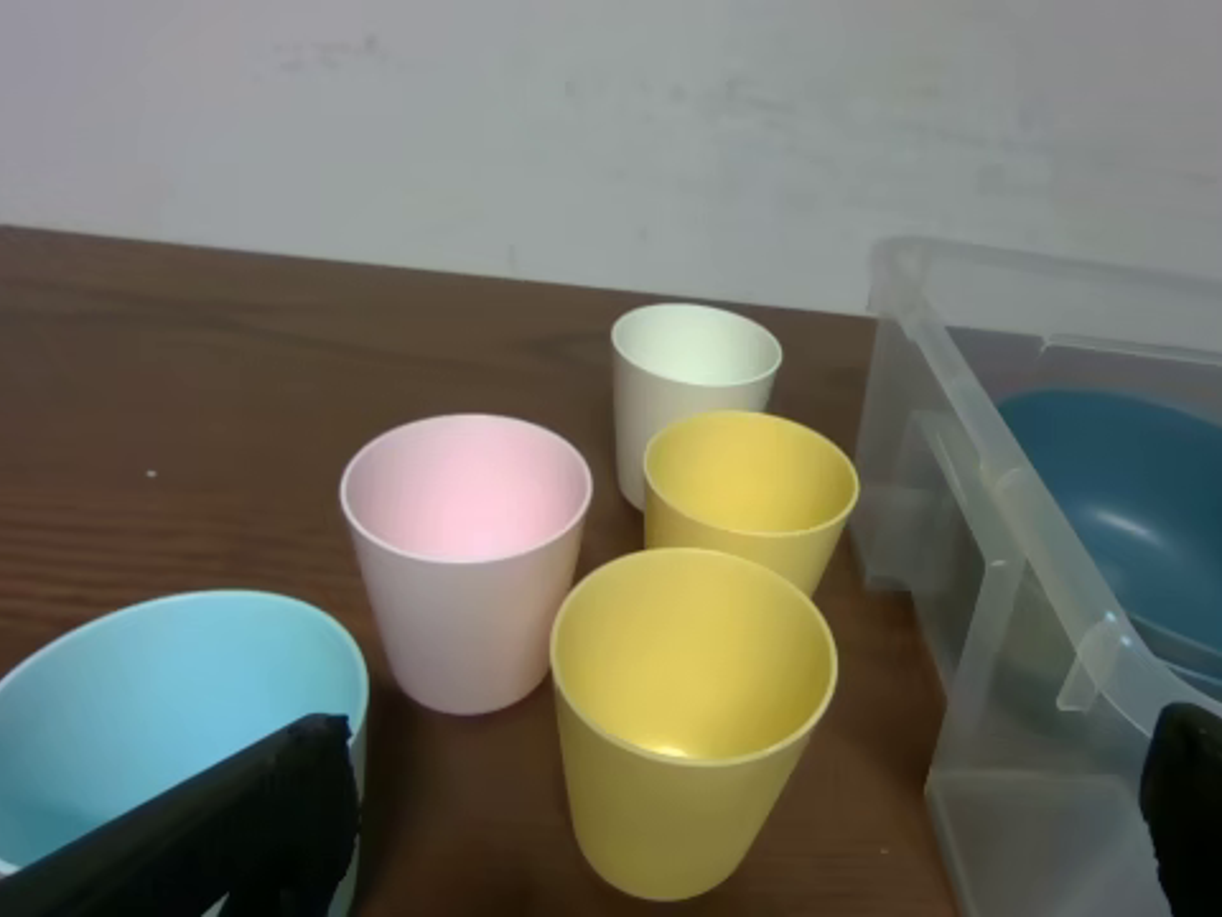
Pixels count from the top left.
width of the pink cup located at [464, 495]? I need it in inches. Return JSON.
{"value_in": 2.4}
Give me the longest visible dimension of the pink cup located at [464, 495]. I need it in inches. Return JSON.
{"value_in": 3.9}
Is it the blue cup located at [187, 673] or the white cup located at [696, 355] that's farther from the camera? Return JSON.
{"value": "white cup"}
